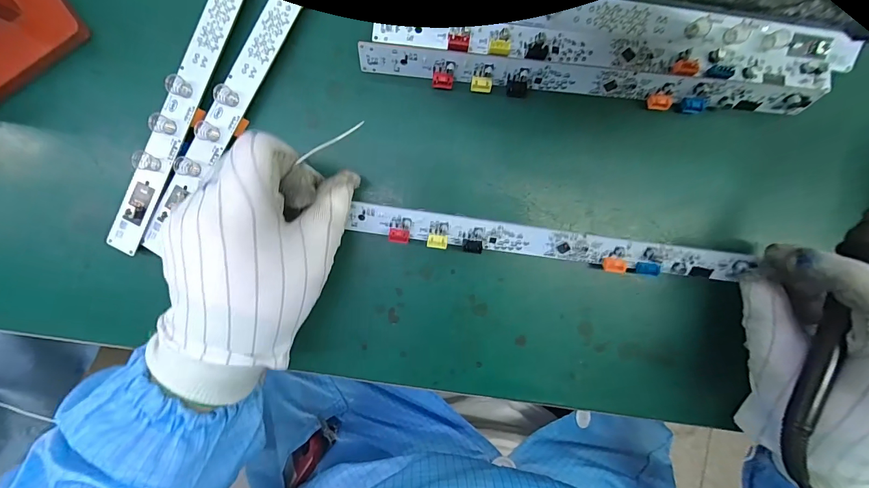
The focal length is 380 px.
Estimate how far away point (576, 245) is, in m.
0.239
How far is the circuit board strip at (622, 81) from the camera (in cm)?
24.0
